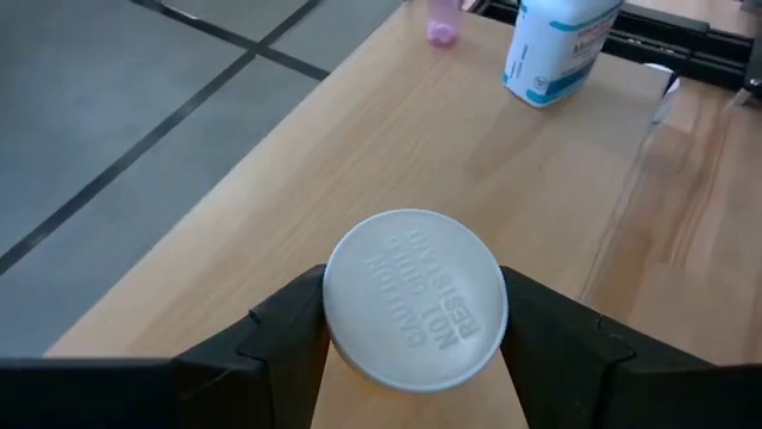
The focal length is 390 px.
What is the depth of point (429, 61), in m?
0.26
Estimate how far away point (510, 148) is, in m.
0.22
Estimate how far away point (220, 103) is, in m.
1.71
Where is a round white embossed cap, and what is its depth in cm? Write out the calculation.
Position in the image: (416, 297)
Edges: (415, 209), (415, 391)
Span in the image = 391 − 209 = 182 px
Real span ≈ 4.4 cm
Depth = focal length × real span / span in the image = 390 × 4.4 / 182 = 9.4 cm
